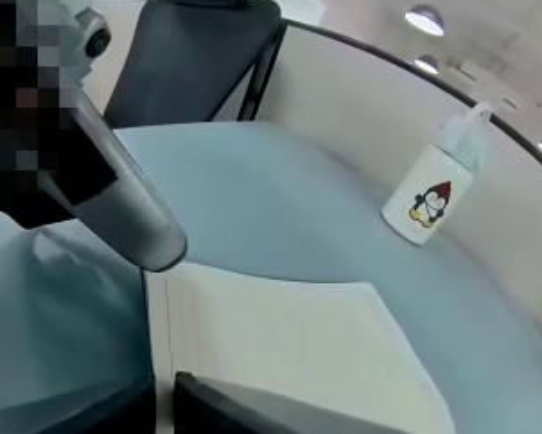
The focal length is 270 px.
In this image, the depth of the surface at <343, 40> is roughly 576 mm.
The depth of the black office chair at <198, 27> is 567 mm.
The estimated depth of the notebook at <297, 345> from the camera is 166 mm.
